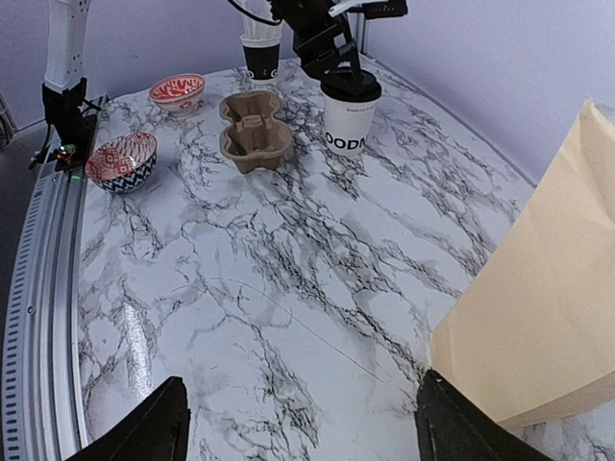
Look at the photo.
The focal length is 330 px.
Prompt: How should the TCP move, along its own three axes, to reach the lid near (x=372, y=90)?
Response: Right by 10.1 cm; up by 7.3 cm; forward by 40.4 cm

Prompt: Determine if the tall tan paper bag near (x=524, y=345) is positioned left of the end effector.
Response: No

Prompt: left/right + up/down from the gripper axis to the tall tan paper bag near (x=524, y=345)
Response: Right by 12.6 cm; down by 3.8 cm

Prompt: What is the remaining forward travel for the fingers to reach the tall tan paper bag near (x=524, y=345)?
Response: Around 4.4 cm

